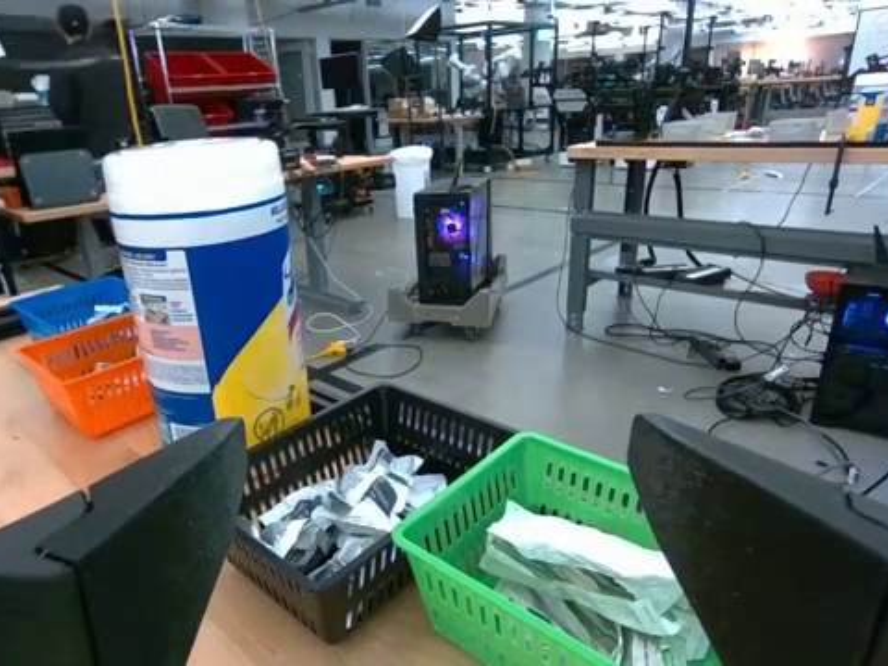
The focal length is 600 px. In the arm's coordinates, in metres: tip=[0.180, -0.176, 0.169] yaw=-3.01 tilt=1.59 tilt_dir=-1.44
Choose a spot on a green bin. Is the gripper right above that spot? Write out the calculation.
Green bin: pixel (563, 481)
Spot straight below the gripper: below the image
Gap right in the image ≈ 0.078 m
Gap up in the image ≈ 0.175 m
Image right, in the arm's axes = (cos(yaw), sin(yaw)) = (cos(-3.01), sin(-3.01)) = (-0.991, -0.131)
Image up, in the arm's axes = (-sin(yaw), cos(yaw)) = (0.131, -0.991)
Move = gap right × image right + gap up × image up = 0.078 × (-0.991, -0.131) + 0.175 × (0.131, -0.991) = (-0.054, -0.184) m
Goal = tip + move = (0.180, -0.176) + (-0.054, -0.184) = (0.126, -0.360) m
Length of the move = √((-0.054)² + (-0.184)²) = 0.192 m
Lined up (within 0.02 m)? 0.192 ≥ 0.02, so no
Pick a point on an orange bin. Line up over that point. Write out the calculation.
Orange bin: pixel (89, 382)
Spot straight below the gripper: below the image
Gap right in the image ≈ -0.231 m
Gap up in the image ≈ 0.302 m
Image right, in the arm's axes = (cos(yaw), sin(yaw)) = (cos(-3.01), sin(-3.01)) = (-0.991, -0.131)
Image up, in the arm's axes = (-sin(yaw), cos(yaw)) = (0.131, -0.991)
Move = gap right × image right + gap up × image up = -0.231 × (-0.991, -0.131) + 0.302 × (0.131, -0.991) = (0.268, -0.269) m
Goal = tip + move = (0.180, -0.176) + (0.268, -0.269) = (0.448, -0.445) m
Length of the move = √(0.268² + (-0.269)²) = 0.380 m
Lined up to begin with (within 0.02 m)? 0.380 ≥ 0.02, so no
